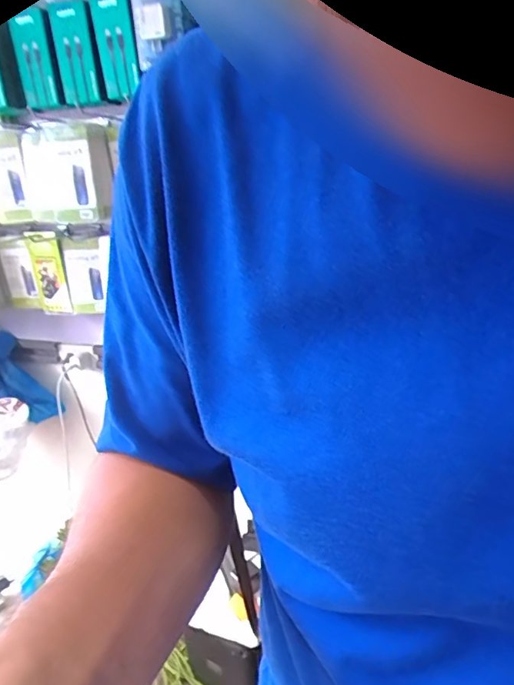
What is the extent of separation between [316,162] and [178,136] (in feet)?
0.225

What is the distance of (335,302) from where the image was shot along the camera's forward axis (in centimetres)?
16.4

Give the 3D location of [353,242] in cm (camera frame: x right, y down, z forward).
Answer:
(3.2, -3.3, 15.8)

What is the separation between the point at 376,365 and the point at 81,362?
1145mm

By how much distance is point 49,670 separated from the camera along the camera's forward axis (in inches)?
6.27

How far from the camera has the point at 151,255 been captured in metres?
0.219

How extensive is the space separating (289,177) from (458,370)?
91 mm

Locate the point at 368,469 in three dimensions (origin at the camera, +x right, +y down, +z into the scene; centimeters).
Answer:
(3.7, 4.2, 15.7)

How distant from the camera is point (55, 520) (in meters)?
1.641

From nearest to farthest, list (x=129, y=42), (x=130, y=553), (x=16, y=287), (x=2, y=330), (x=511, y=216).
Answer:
(x=511, y=216) < (x=130, y=553) < (x=129, y=42) < (x=16, y=287) < (x=2, y=330)

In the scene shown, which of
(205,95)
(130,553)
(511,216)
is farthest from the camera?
(130,553)

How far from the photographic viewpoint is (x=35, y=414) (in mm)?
1208

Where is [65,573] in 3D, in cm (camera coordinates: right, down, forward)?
(-8.2, 9.9, 20.6)

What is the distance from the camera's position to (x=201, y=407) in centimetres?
21.5

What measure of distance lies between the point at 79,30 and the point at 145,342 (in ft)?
2.814

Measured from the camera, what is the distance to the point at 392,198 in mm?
154

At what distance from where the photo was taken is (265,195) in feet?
0.604

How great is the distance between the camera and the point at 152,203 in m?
0.215

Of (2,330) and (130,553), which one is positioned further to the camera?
(2,330)

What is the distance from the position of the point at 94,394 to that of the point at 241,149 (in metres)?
1.179

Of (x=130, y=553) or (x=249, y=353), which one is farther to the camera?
(x=130, y=553)

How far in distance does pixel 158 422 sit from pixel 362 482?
16.0cm

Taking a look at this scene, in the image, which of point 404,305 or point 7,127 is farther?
point 7,127
